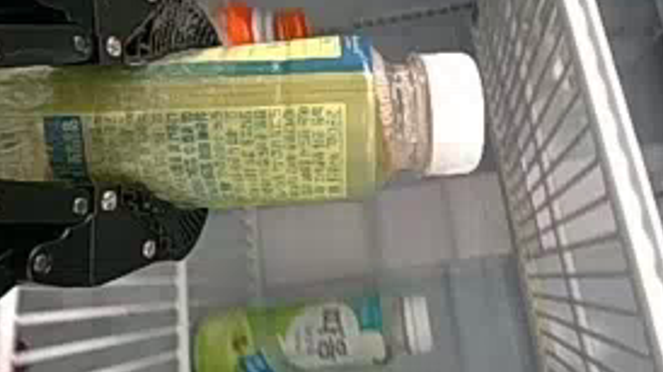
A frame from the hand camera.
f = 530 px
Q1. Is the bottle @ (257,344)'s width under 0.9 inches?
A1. No

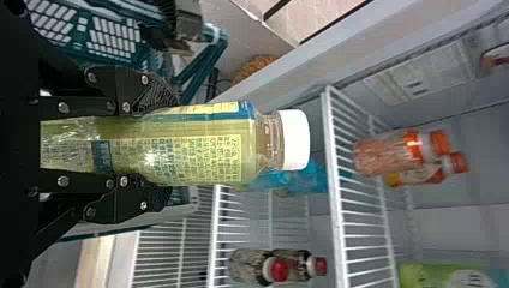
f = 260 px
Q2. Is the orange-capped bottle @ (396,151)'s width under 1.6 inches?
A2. No

